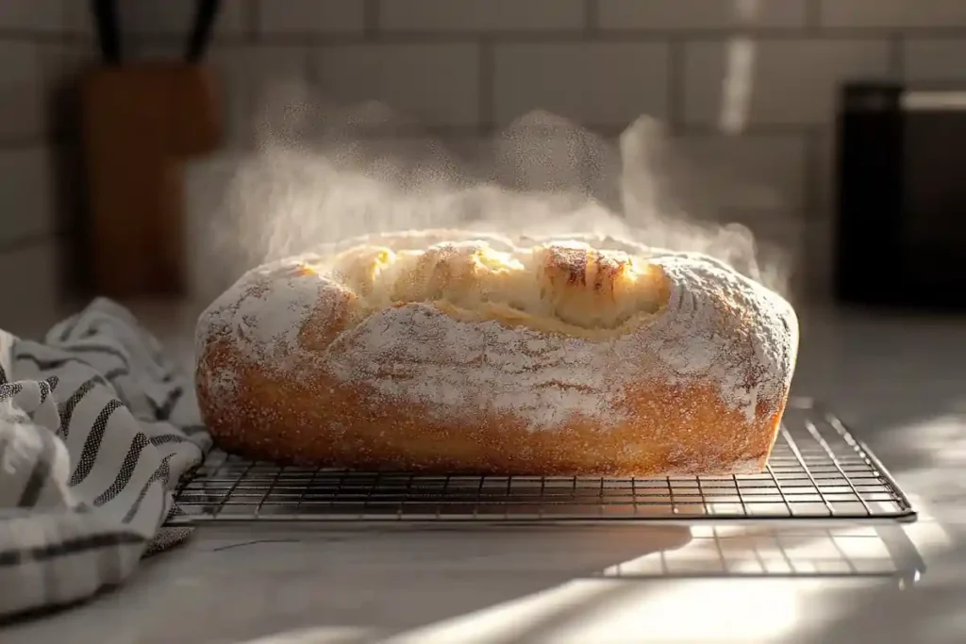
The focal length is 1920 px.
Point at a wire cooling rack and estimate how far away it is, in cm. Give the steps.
Position in the image: (774, 492)
Edges: (176, 498), (890, 481)
Span in the image = sqrt((890 - 176)^2 + (498 - 481)^2) = 714 px
Physical span ≈ 33.2 cm
Depth = focal length * physical span / span in the image = 1920 * 33.2 / 714 = 89.3 cm
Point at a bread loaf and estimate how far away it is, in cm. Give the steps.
Position in the image: (500, 361)
Edges: (201, 356), (791, 361)
Span in the image = sqrt((791 - 201)^2 + (361 - 356)^2) = 590 px
Physical span ≈ 28.1 cm
Depth = focal length * physical span / span in the image = 1920 * 28.1 / 590 = 91.4 cm
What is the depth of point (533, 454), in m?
0.913
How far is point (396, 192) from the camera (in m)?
1.061
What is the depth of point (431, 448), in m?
0.918
